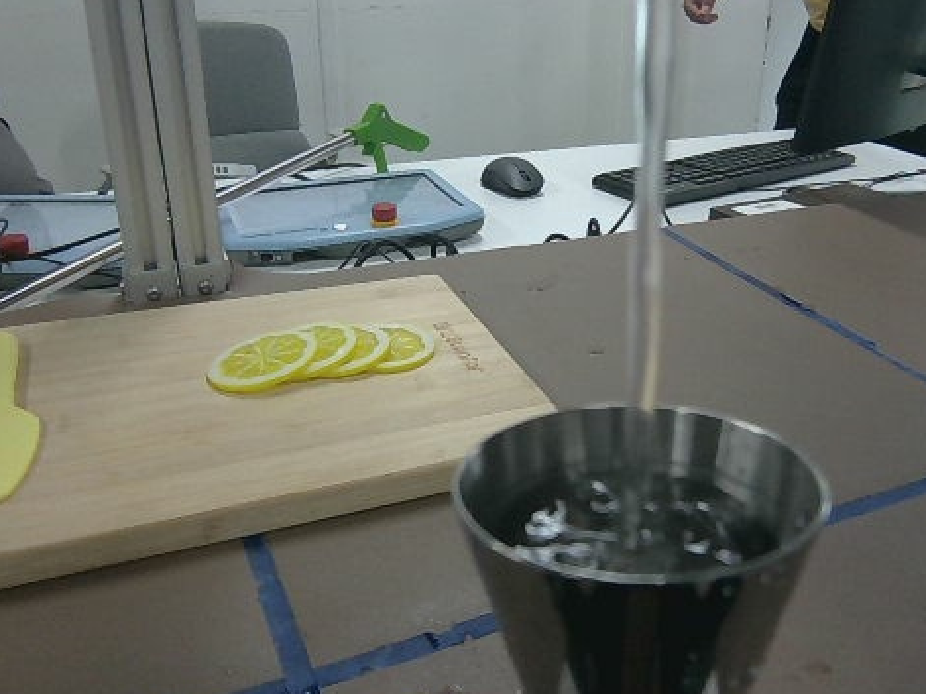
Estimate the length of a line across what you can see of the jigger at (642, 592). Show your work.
Actual size ≈ 4.2 cm
Edge pixels: (488, 592), (789, 592)
Size in the image = 789 − 488 = 301 px
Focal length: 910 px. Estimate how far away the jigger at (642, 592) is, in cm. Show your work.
Depth = focal length × actual size / size in the image = 910 × 4.2 / 301 = 12.7 cm
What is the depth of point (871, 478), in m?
0.455
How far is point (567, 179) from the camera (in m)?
1.349
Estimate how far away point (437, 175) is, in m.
1.224
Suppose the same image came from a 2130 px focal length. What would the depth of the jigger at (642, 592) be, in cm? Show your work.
Depth = focal length × actual size / size in the image = 2130 × 4.2 / 301 = 29.7 cm
